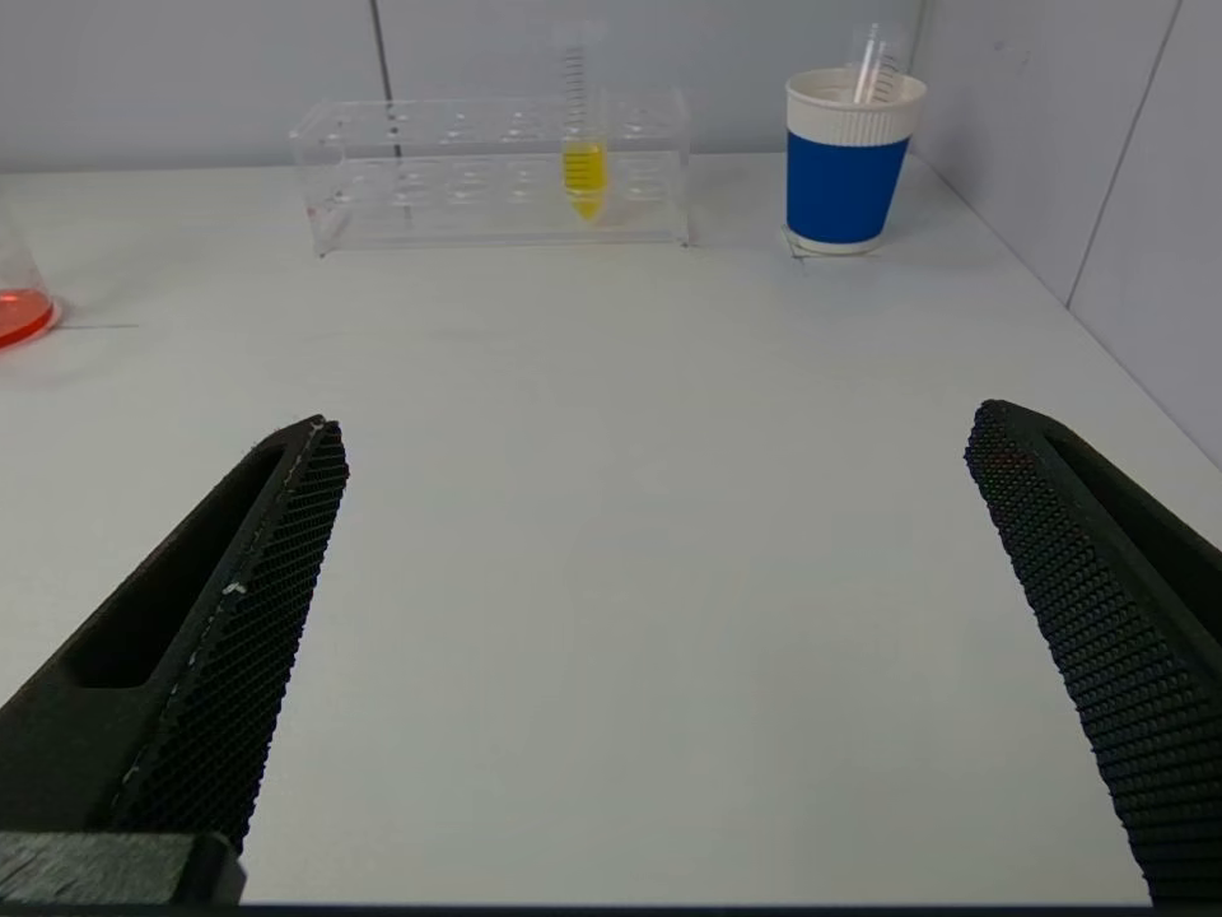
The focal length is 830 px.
How wide should I open the fingers to get around the cup near (849, 138) (mm)? Tell me briefly.
63 mm
What distance is the cup near (849, 138) from the camera at (mm)? Tell me briefly.
Roughly 451 mm.
